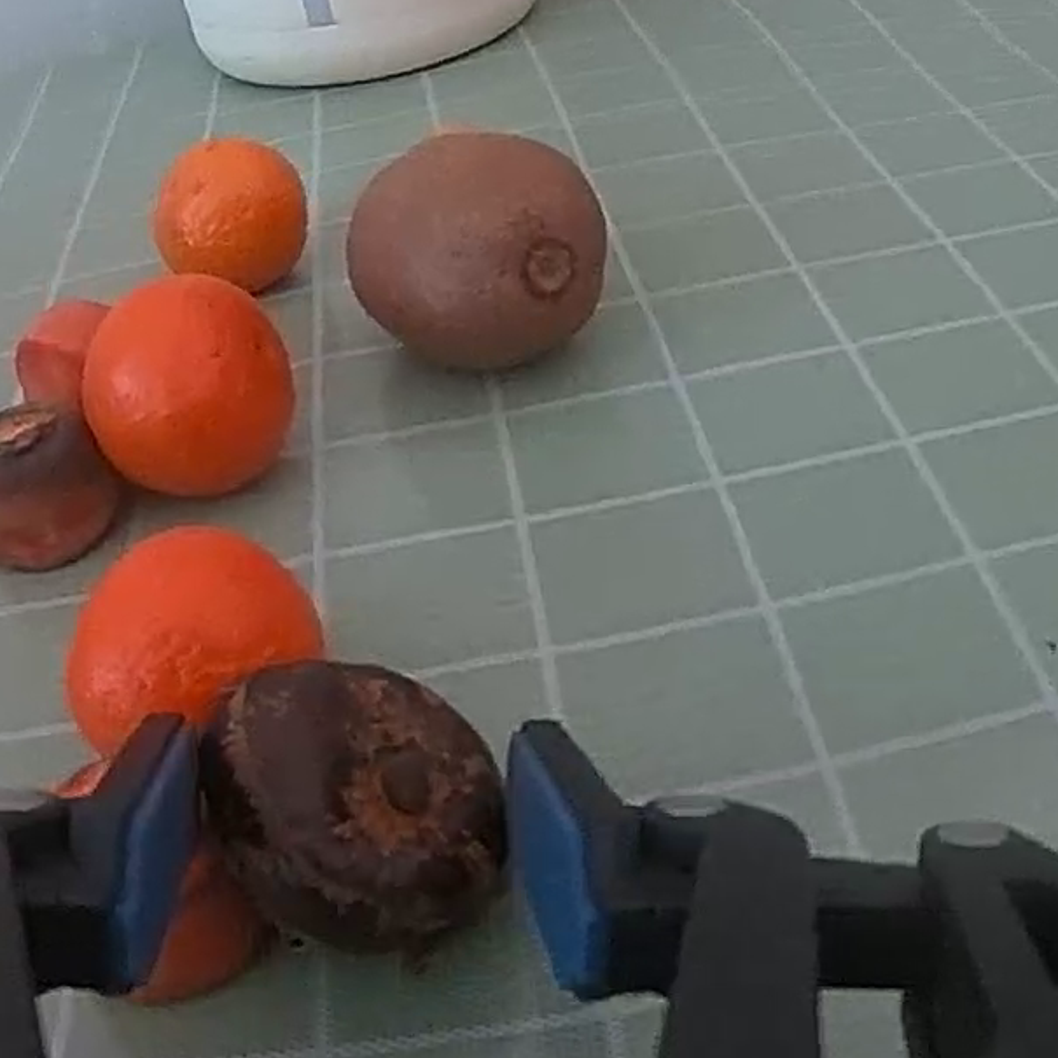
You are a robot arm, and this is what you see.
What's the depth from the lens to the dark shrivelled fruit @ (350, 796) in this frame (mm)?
Around 140 mm.

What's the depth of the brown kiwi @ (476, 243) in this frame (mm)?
Around 239 mm.

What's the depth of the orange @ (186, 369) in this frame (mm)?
Around 230 mm.

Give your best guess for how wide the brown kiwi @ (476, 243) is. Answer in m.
Around 0.052 m.

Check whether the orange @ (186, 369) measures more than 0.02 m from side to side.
Yes.

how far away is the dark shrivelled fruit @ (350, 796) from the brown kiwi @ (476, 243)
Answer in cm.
Around 12.7 cm.

